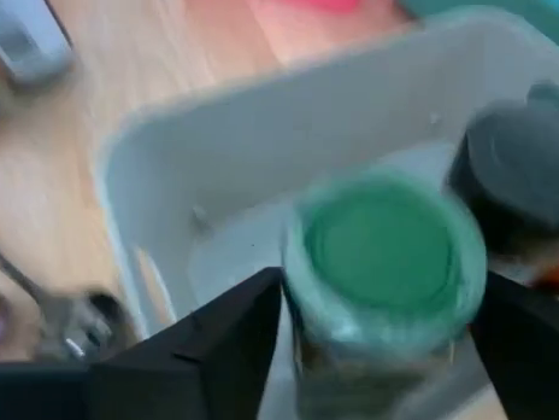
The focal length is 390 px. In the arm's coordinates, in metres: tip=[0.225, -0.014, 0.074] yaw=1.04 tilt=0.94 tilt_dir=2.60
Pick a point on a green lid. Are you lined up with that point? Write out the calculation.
Green lid: pixel (380, 267)
Going straight down, the gripper lands at: (371, 279)
Error right in the image ~ -0.001 m
Error up in the image ~ -0.008 m (measured parallel to the ground, though from here the point appears above the landing spot)
Image right, in the arm's axes = (cos(yaw), sin(yaw)) = (cos(1.04), sin(1.04)) = (0.506, 0.862)
Image up, in the arm's axes = (-sin(yaw), cos(yaw)) = (-0.862, 0.506)
Move = error right * image right + error up * image up = -0.001 * (0.506, 0.862) + (-0.008) * (-0.862, 0.506) = (0.006, -0.005) m
Target = tip + move = (0.225, -0.014) + (0.006, -0.005) = (0.231, -0.019) m
Distance to move = sqrt(0.006**2 + (-0.005)**2) = 0.008 m
Lined up (within 0.02 m)? 0.008 < 0.02, so yes
